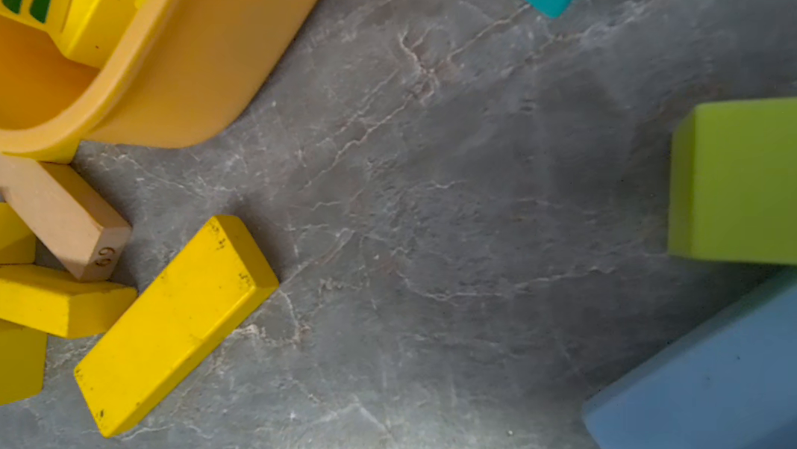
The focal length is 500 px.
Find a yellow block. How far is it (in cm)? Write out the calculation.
Location: (216, 281)
Edges: (141, 296), (202, 359)
Size in pixels = √((202 - 141)² + (359 - 296)²) = 88 px
True size ≈ 3.2 cm
Depth = focal length · true size / size in pixels = 500 · 3.2 / 88 = 18.2 cm
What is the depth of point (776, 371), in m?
0.109
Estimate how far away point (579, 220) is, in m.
0.139
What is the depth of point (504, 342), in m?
0.147
